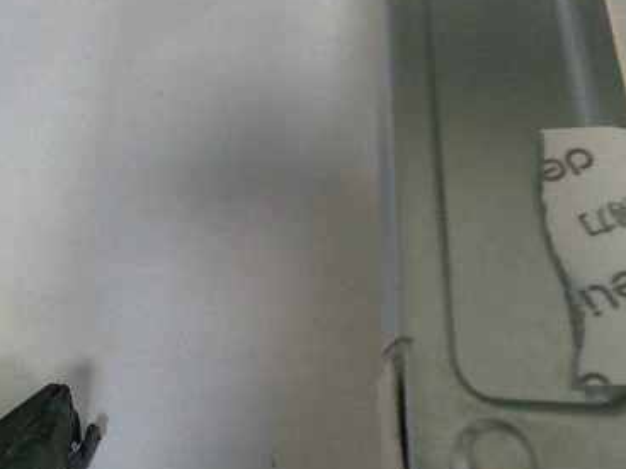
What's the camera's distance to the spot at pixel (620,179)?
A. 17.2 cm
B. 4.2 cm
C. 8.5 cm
C. 8.5 cm
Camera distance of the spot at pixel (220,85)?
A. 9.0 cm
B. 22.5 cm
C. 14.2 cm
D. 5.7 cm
C. 14.2 cm
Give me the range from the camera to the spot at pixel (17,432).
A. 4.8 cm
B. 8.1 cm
B. 8.1 cm
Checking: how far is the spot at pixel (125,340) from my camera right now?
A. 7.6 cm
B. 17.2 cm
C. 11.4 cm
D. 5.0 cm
C. 11.4 cm
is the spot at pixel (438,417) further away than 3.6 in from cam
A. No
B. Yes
A. No
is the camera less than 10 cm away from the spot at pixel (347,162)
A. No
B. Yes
A. No
